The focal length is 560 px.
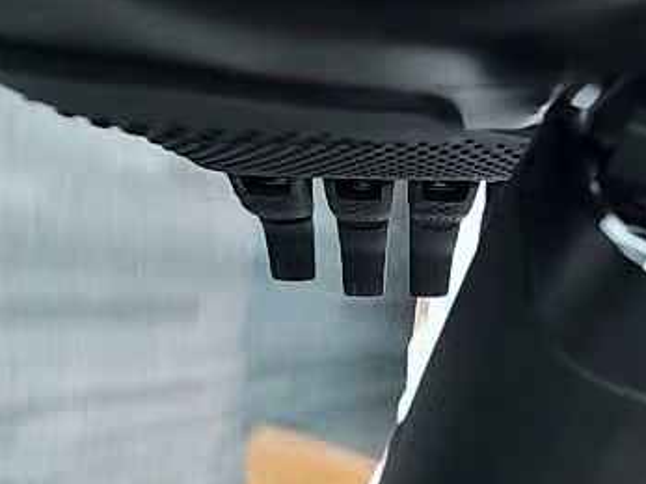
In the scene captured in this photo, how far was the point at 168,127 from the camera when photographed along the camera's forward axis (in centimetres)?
7.4

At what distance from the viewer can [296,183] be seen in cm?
16.0

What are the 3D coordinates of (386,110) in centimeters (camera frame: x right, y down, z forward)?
(0.7, -1.5, 6.4)

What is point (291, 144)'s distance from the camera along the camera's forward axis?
0.078 metres

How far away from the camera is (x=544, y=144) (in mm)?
58

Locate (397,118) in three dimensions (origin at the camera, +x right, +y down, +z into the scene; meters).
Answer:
(0.009, -0.014, 0.066)

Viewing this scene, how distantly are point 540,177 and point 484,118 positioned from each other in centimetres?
1.1

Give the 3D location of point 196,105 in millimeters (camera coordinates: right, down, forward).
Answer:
(-13, -15, 65)

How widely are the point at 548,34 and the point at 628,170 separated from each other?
16mm

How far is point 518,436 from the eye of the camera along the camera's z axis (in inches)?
2.22

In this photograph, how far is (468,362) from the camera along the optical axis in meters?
0.061

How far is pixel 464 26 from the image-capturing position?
0.050 m

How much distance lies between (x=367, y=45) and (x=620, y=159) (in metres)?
0.027

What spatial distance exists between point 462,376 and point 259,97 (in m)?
0.037

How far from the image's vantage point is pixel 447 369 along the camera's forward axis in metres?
0.064

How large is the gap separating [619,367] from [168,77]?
0.176 ft

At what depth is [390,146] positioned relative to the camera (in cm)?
7.9

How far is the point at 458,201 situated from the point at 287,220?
0.061 m
